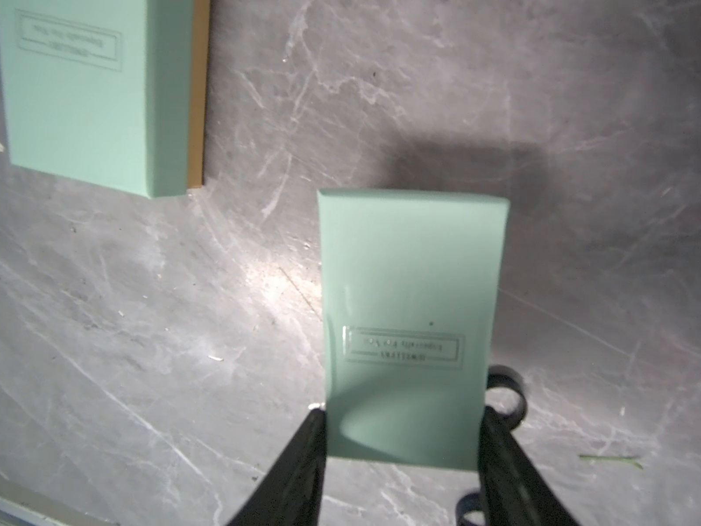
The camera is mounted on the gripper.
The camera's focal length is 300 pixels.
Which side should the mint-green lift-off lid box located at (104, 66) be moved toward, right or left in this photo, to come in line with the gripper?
Right
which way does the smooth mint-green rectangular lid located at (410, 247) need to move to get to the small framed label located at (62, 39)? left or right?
Left
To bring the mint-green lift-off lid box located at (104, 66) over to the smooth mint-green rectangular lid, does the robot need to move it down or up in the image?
Down
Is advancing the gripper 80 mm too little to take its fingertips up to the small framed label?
Nope
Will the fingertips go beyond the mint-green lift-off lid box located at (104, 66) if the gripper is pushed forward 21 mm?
Nope
